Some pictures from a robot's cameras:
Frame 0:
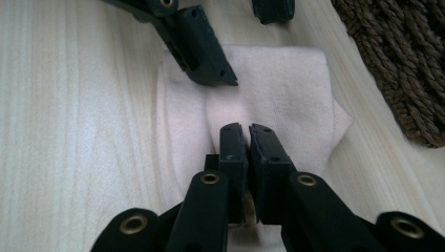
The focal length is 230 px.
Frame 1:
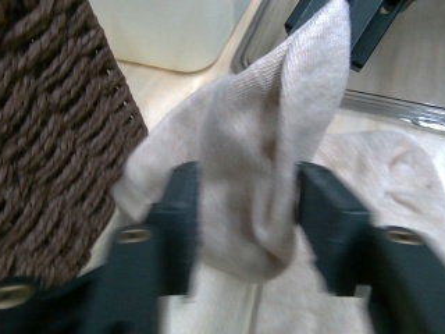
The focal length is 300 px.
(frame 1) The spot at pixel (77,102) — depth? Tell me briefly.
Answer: 12.9 centimetres, roughly.
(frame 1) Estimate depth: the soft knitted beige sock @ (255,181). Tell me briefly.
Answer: 9.6 centimetres.
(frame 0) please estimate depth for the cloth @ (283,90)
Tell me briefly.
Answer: I'd say 9.9 centimetres.
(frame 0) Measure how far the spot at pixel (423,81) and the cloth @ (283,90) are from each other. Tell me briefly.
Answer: I'd say 8.0 centimetres.
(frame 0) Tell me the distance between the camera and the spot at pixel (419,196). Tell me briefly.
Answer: I'd estimate 12.2 centimetres.
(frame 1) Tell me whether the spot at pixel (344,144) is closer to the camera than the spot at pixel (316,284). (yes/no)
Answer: no
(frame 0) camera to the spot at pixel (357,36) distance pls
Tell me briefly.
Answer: The spot at pixel (357,36) sits about 15.0 centimetres away.
